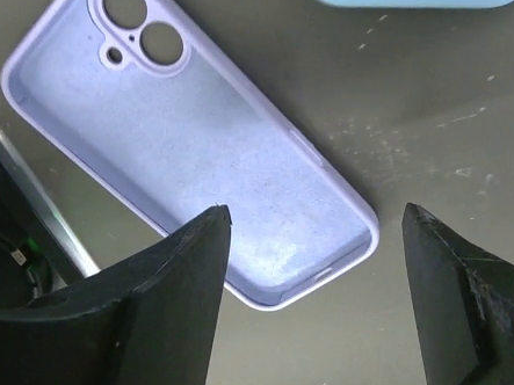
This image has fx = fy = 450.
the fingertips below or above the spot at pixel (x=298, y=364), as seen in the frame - Above.
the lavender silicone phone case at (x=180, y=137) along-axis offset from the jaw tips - 4.0 cm.
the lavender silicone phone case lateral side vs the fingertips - Left.
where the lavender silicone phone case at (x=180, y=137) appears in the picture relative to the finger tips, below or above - Above.
